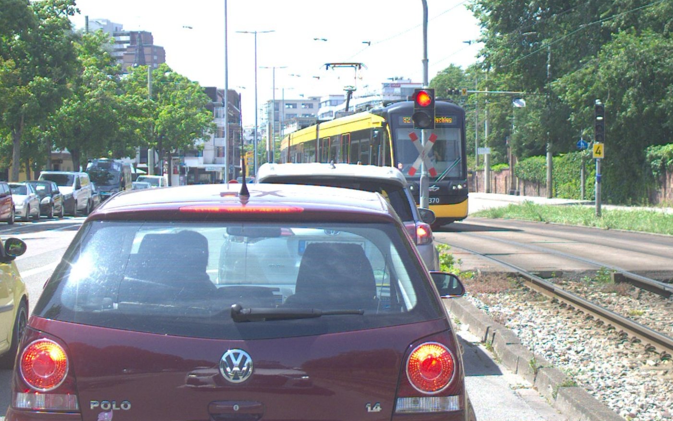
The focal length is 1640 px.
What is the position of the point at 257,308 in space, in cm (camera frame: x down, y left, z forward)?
(33, 27, 560)

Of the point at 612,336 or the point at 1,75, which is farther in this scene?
the point at 1,75

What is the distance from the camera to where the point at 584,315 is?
18429mm

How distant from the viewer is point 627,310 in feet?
63.3

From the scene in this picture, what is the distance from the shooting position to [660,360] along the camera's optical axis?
553 inches

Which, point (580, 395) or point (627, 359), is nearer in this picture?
point (580, 395)

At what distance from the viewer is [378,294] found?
533 centimetres

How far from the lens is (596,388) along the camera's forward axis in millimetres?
11481

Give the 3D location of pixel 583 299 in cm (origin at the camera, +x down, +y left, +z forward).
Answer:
(104, -291, 1946)

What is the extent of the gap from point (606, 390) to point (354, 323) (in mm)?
5711

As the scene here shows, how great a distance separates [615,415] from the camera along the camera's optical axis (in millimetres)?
10032

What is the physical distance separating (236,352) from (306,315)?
1.53ft

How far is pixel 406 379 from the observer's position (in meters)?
5.23

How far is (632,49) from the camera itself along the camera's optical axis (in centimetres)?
6951

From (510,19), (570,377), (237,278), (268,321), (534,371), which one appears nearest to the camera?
(237,278)

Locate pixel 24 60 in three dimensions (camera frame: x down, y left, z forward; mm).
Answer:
(-5729, 12033, 63140)

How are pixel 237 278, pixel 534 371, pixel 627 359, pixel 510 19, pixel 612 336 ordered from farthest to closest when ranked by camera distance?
pixel 510 19
pixel 612 336
pixel 627 359
pixel 534 371
pixel 237 278

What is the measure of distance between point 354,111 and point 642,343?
126 feet

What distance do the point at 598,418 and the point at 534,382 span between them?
105 inches

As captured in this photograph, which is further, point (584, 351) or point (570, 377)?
point (584, 351)

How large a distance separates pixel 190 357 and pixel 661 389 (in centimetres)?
737

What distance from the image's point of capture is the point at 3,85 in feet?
207

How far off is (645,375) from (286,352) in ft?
27.3
